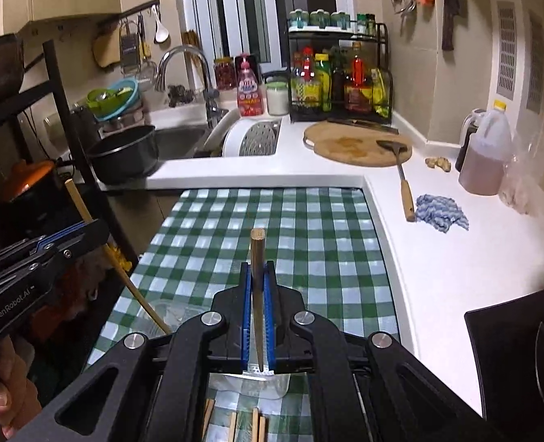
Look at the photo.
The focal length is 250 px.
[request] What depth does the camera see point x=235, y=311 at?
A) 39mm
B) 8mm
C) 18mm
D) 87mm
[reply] D) 87mm
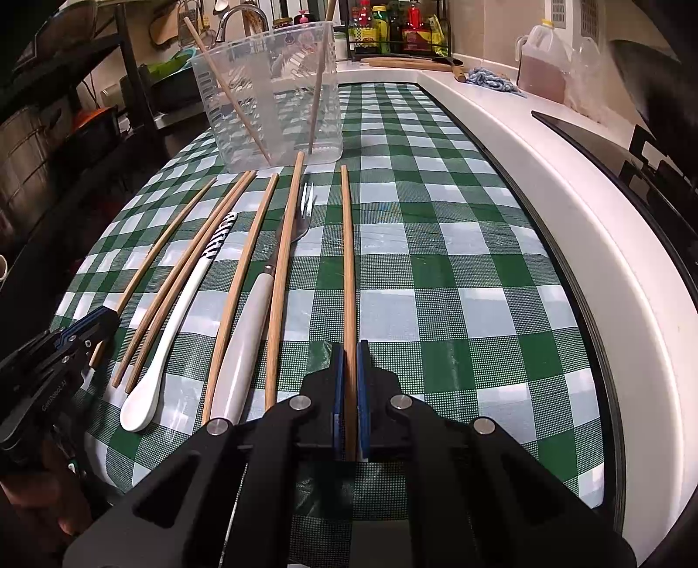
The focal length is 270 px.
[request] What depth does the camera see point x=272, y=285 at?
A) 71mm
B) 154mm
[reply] B) 154mm
